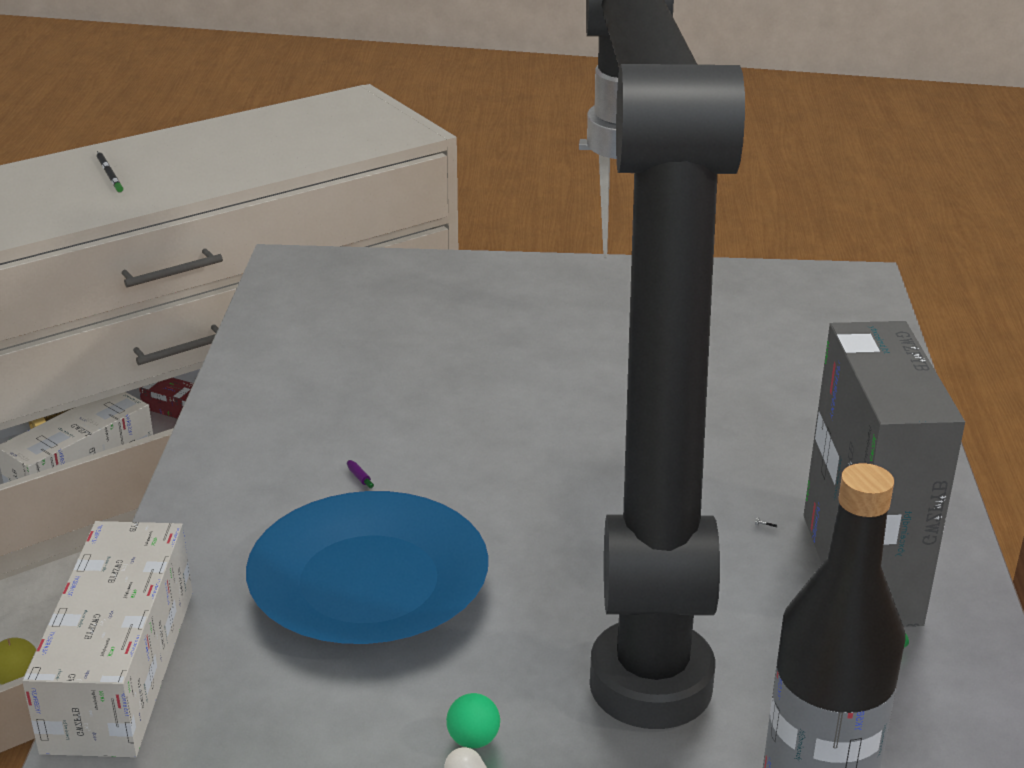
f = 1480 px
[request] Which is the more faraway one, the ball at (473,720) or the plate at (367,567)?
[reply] I'd go with the plate.
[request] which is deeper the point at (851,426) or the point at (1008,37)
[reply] The point at (1008,37) is further.
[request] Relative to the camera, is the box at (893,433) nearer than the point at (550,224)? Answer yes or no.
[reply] yes
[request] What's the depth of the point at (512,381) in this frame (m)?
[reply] Around 1.53 metres.
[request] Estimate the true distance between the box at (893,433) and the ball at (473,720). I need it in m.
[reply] That's roughly 0.38 metres.
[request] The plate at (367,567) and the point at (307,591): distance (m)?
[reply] roughly 0.06 metres
